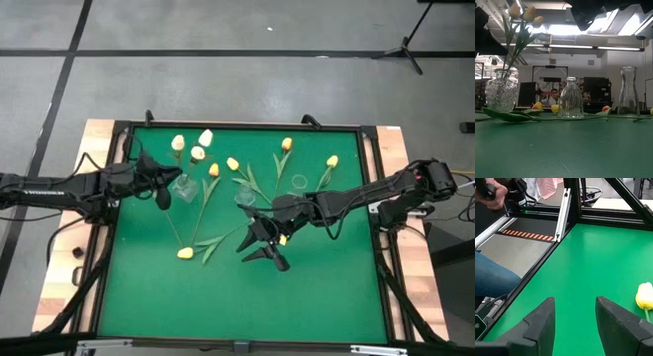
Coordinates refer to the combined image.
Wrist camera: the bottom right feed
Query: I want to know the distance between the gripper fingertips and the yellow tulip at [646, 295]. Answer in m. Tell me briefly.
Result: roughly 0.227m
